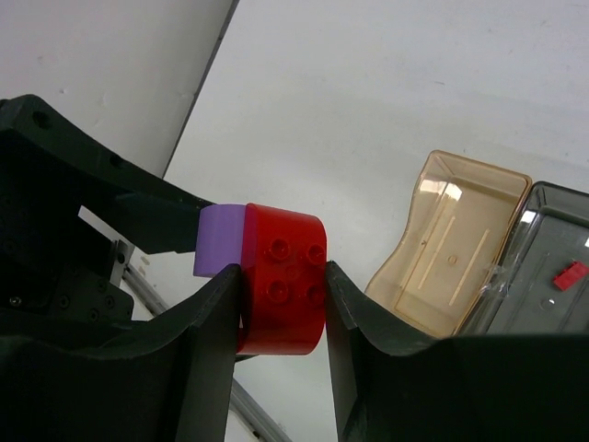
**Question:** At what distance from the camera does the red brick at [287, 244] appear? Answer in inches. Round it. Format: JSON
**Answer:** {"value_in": 6}

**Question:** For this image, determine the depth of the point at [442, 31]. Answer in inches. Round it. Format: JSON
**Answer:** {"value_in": 15}

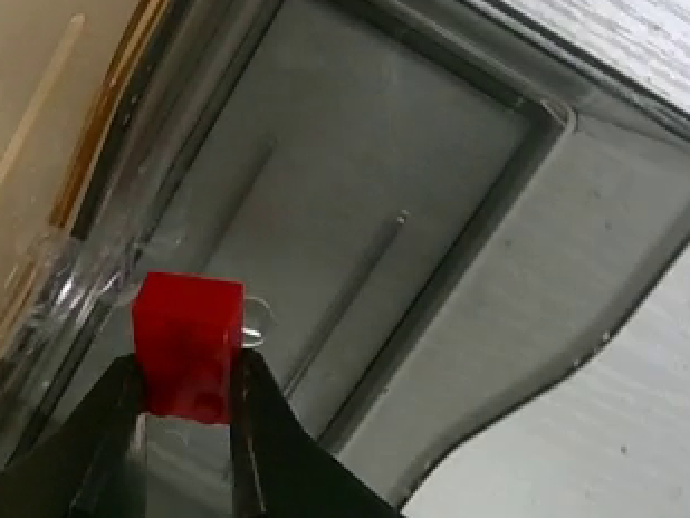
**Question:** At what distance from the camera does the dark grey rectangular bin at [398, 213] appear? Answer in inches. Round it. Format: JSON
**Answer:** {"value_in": 8}

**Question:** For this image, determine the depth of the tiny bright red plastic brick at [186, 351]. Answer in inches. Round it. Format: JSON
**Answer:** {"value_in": 5}

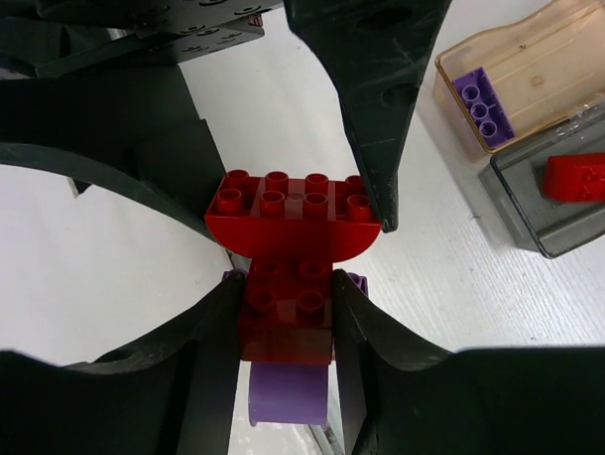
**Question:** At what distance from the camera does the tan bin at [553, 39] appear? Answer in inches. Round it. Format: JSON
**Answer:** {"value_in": 12}

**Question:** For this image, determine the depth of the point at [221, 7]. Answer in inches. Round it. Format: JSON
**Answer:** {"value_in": 4}

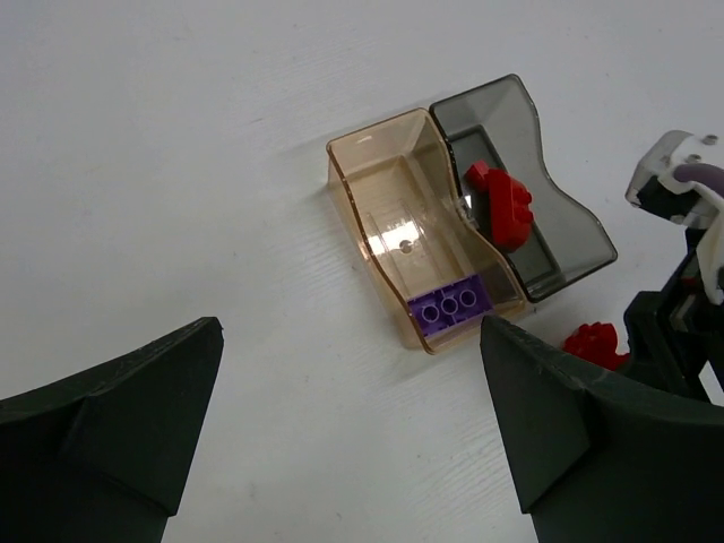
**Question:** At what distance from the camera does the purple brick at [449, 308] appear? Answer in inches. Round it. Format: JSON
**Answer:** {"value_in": 13}

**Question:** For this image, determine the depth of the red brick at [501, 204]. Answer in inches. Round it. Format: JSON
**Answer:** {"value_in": 14}

